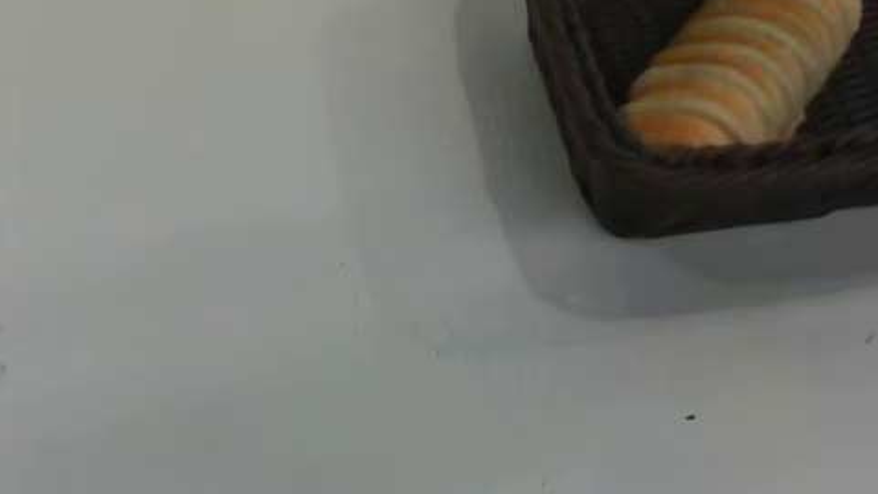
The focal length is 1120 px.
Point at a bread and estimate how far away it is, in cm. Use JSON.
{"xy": [750, 50], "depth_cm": 46.4}
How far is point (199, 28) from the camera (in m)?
0.557
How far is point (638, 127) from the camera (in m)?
0.454
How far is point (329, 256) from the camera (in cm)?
50.4
